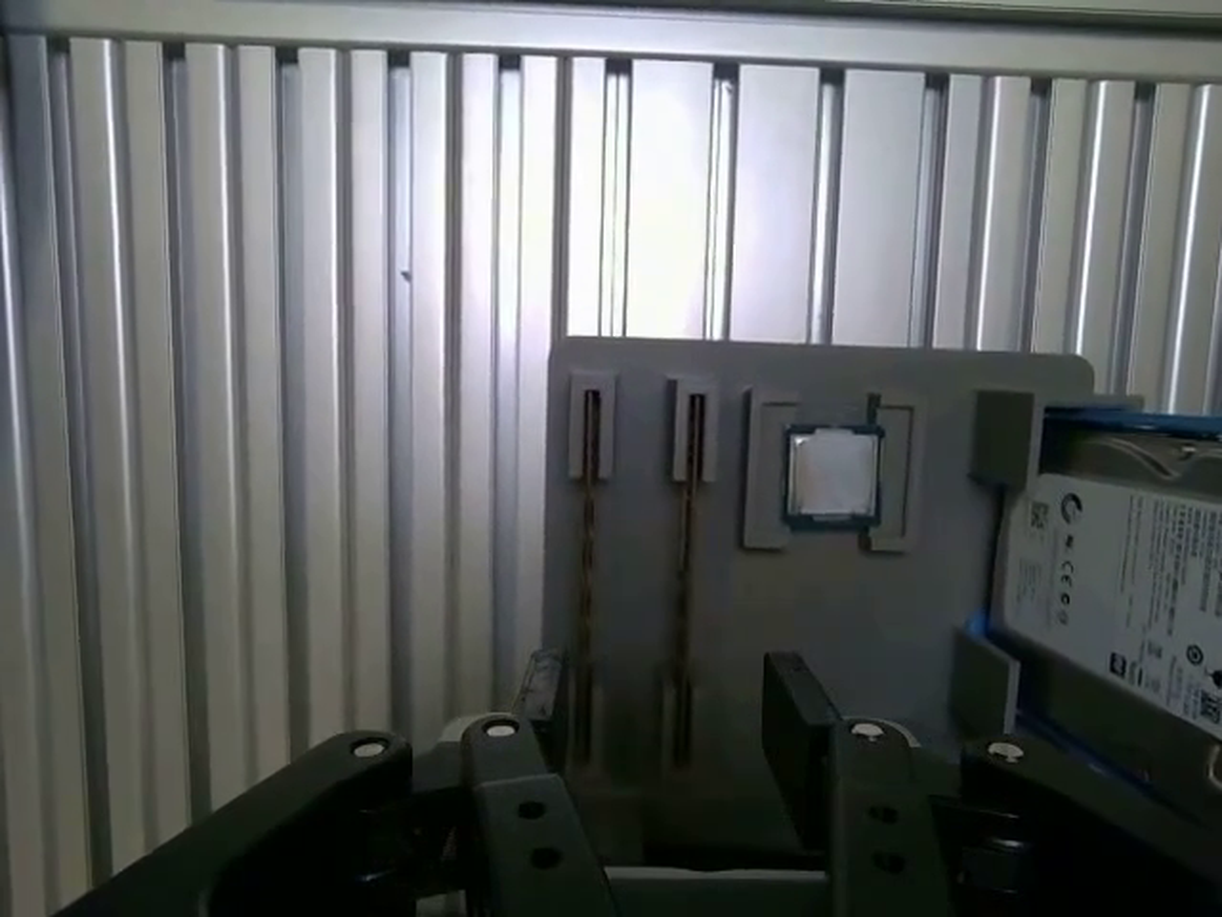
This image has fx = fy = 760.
The square silver processor chip — how wide is it in reality? 32mm
Compute the depth of the square silver processor chip in camera coordinates. 270mm
What's the distance to the grey parts holder near (871, 602) from the camera position? 288mm
